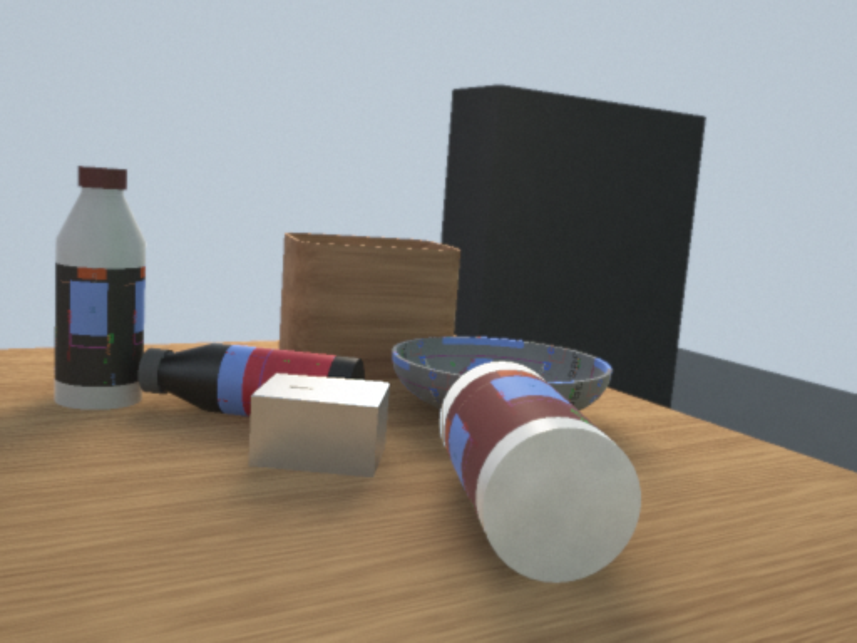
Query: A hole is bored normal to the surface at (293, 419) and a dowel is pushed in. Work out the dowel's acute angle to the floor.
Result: 0°
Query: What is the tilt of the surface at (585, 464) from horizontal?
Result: 90°
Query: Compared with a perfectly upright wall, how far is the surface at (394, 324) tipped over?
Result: 0°
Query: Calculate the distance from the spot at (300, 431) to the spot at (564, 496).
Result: 0.170 m
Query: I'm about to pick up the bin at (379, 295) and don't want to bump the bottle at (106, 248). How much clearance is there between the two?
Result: 0.132 m
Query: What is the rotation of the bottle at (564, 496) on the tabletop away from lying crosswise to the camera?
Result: 83°
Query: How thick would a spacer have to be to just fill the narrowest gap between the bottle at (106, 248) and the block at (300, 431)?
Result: 0.113 m
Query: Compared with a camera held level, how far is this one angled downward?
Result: 9°
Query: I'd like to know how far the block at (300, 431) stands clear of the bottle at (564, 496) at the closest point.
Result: 0.033 m
